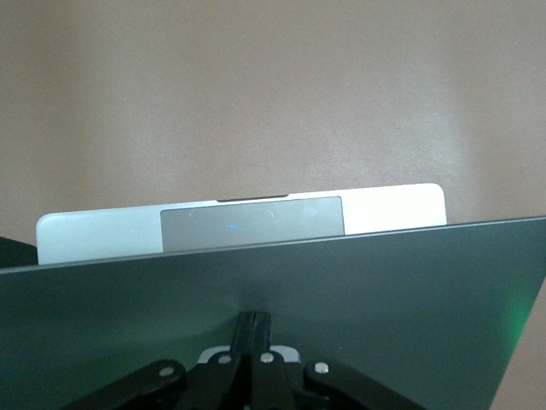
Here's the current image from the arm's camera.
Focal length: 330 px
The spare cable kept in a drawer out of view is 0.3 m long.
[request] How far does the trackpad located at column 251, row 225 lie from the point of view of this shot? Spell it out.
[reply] two hundred forty-five millimetres
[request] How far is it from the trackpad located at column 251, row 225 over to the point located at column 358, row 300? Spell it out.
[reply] one hundred eight millimetres
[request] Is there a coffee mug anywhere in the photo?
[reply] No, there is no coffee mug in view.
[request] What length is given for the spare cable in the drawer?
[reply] 0.3 m
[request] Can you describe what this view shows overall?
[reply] A large dark panel fills much of the lower part of the view, with a silver strip that looks like the front edge of a laptop showing beyond it. Behind them is a plain, slightly shiny beige surface, and black gripper parts with screws reach in from the bottom.
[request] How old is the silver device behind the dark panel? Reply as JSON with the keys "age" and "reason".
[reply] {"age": null, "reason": "I can't tell the device's age from the photo."}
